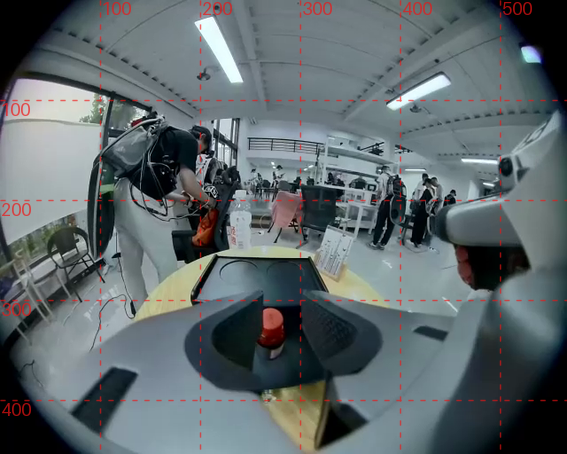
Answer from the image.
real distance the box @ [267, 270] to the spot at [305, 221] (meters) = 1.7
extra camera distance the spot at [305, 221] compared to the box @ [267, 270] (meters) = 1.6
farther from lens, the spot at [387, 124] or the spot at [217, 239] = spot at [387, 124]
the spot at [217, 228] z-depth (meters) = 1.0
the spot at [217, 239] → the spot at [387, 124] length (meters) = 4.5
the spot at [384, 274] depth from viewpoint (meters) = 1.6
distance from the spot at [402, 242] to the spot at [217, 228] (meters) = 3.9
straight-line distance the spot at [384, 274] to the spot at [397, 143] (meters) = 3.7
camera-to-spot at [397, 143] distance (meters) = 2.7
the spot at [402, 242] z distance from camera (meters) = 2.7
